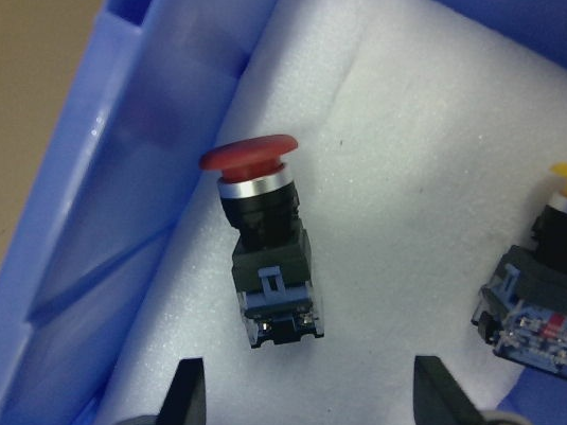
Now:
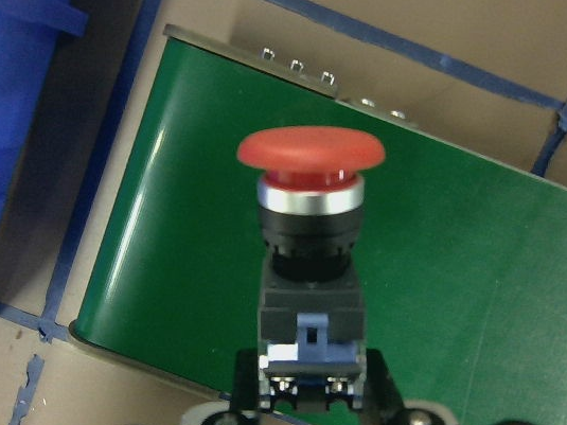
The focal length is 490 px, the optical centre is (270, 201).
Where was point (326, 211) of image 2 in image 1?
moved
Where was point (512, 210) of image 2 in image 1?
out of view
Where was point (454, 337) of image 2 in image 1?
out of view
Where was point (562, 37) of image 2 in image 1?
out of view
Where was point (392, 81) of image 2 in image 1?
out of view
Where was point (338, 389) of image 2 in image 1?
moved
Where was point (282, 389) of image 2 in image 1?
moved
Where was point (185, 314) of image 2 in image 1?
out of view
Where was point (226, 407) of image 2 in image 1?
on the gripper
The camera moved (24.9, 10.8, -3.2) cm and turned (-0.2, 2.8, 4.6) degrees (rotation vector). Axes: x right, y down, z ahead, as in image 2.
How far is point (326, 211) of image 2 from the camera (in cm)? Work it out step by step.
Same point in image 1: it moved, so can't triangulate
Depth ≈ 13.7 cm
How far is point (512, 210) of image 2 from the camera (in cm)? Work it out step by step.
Same point in image 1: out of view, so can't triangulate
Depth ≈ 21.9 cm
